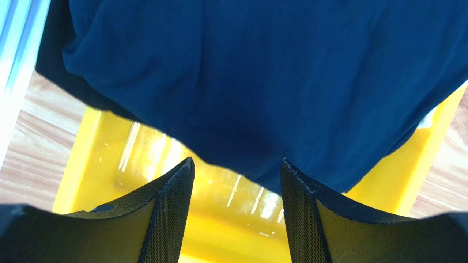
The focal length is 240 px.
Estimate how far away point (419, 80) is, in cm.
16.6
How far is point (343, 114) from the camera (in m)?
0.170
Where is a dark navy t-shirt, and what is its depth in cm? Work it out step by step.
Pixel: (306, 80)
Opposite edges: (105, 96), (447, 96)
Size in pixels = 447 - 105 = 342 px
True size: about 22.8 cm
Depth = focal length * true size / size in pixels = 240 * 22.8 / 342 = 16.0 cm
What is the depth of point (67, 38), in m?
0.124
